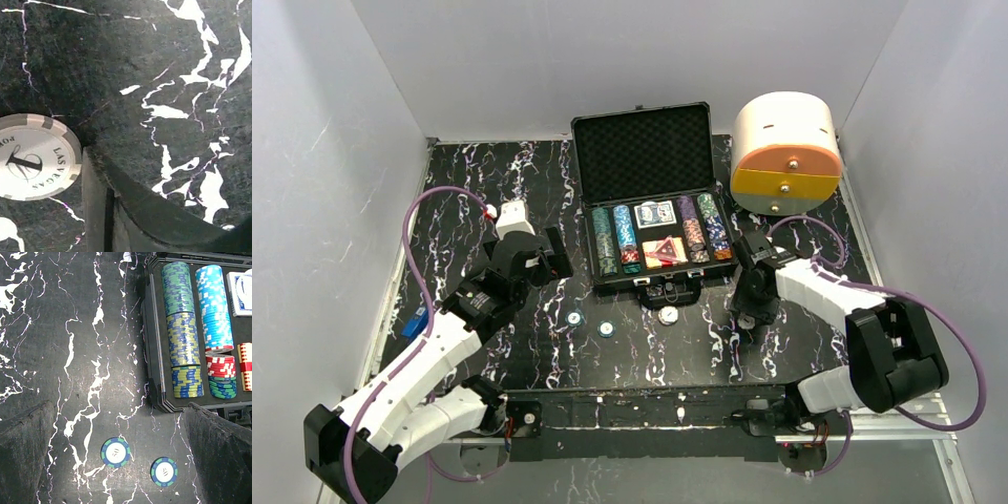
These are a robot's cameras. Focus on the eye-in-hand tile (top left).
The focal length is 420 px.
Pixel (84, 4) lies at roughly 117 millimetres from the camera.
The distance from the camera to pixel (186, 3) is 123 millimetres.
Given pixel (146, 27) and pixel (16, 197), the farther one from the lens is pixel (16, 197).
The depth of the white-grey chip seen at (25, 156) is 145 millimetres.
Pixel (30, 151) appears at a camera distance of 143 millimetres.
